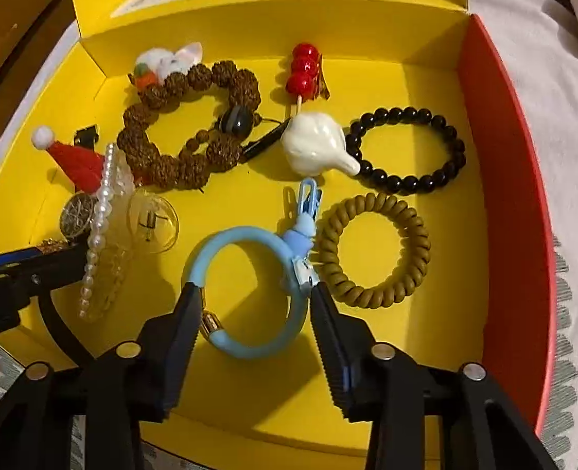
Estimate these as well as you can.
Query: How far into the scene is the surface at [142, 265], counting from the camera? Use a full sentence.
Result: Measured from the camera, the surface at [142, 265] is 0.171 m away.
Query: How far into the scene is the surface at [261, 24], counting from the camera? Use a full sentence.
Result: Measured from the camera, the surface at [261, 24] is 0.193 m away.
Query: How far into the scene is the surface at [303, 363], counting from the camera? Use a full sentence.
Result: Measured from the camera, the surface at [303, 363] is 0.142 m away.
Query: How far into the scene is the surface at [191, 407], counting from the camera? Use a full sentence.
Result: Measured from the camera, the surface at [191, 407] is 0.140 m away.
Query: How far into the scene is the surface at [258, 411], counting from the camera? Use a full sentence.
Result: Measured from the camera, the surface at [258, 411] is 0.135 m away.
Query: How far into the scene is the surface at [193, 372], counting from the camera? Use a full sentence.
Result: Measured from the camera, the surface at [193, 372] is 0.146 m away.
